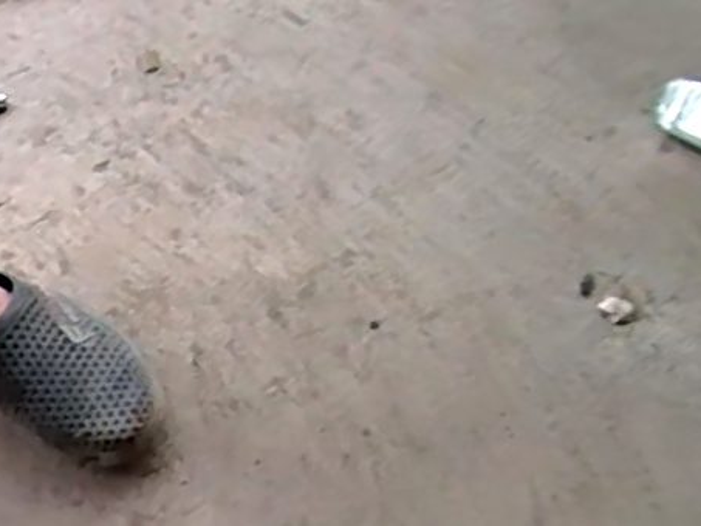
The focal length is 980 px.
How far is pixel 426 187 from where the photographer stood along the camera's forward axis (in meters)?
0.888

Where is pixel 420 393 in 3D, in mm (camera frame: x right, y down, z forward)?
(57, 106, 796)

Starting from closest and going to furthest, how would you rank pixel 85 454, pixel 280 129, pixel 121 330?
pixel 85 454 → pixel 121 330 → pixel 280 129

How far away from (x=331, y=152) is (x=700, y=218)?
332mm

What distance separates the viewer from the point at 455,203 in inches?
34.50

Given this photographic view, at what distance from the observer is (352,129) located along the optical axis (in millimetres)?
906

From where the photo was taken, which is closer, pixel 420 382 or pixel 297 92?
pixel 420 382

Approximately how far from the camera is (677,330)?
814 mm

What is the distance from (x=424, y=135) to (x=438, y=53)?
84 millimetres

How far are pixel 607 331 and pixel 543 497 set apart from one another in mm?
149

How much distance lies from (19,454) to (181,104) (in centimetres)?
35.0

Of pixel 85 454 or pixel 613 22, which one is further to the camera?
pixel 613 22

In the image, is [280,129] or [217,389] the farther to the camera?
[280,129]

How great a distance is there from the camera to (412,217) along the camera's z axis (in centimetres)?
85.7

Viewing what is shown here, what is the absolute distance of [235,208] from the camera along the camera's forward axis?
87.6cm

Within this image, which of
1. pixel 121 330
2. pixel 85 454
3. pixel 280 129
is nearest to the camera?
pixel 85 454

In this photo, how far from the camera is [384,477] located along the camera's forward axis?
77.6 cm

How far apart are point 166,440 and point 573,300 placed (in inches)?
13.94

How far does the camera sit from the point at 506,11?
0.926 metres

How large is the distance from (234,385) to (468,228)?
247mm

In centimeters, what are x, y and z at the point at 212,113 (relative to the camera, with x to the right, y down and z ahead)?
(-13.0, -14.1, 92.6)

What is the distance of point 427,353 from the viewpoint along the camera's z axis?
81.0 cm

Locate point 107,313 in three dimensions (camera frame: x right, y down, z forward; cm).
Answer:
(-20.8, 4.3, 84.1)
